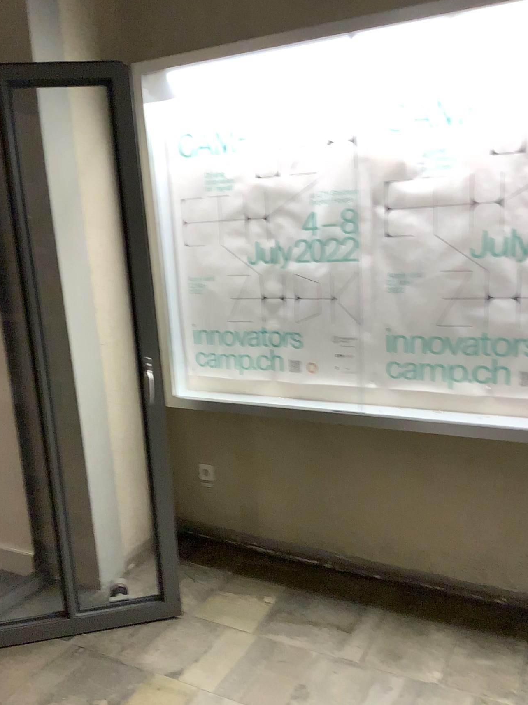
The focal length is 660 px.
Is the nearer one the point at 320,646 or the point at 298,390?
the point at 320,646

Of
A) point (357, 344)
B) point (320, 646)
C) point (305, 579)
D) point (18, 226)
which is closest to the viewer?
point (18, 226)

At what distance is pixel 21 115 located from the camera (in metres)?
2.25

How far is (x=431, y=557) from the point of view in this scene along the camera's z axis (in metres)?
2.76

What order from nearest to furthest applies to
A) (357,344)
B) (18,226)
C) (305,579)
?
1. (18,226)
2. (357,344)
3. (305,579)

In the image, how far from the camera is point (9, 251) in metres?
2.31

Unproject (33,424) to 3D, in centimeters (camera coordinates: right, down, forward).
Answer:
(-88, 27, 249)

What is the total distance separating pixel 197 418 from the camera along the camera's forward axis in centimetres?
319

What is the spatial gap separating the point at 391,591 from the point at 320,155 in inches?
71.2

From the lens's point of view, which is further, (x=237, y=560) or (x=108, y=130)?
(x=237, y=560)

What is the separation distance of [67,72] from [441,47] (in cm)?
127

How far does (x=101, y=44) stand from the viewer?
2.77 metres

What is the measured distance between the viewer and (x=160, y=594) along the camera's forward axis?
2.63 metres

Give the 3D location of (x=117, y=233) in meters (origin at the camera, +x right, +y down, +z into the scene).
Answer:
(-0.53, -0.43, 2.36)

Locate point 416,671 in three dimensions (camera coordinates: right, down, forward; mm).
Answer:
(528, 1104, 2280)

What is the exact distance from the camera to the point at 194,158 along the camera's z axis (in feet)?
9.40

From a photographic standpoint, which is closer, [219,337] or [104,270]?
[104,270]

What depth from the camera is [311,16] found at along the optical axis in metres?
2.54

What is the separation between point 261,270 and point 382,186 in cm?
62

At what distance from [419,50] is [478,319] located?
0.97m

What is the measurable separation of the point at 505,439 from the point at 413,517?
571 millimetres

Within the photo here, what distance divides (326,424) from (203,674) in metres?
1.10

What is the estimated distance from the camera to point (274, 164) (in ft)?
8.86
